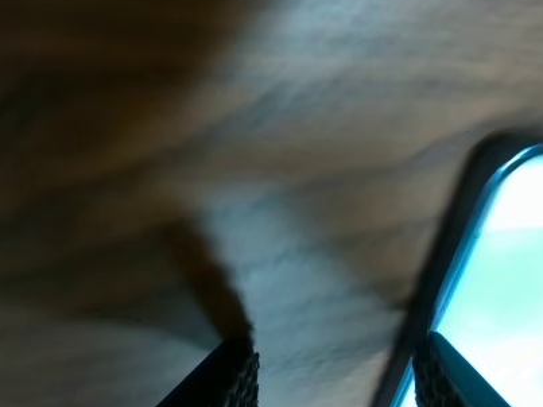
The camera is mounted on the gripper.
| the spot at x=474, y=306 distance from viewpoint | 9 cm |
| camera-to-spot at x=262, y=132 distance | 7 cm |
| the spot at x=456, y=31 depth estimate | 7 cm |
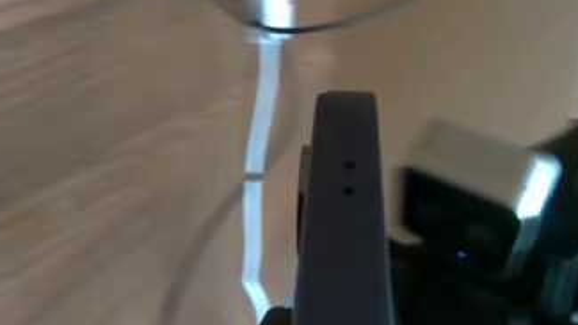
| the spot at x=486, y=302 distance from viewpoint | 21 cm |
| camera-to-spot at x=191, y=290 distance | 57 cm |
| the spot at x=472, y=4 depth estimate | 93 cm |
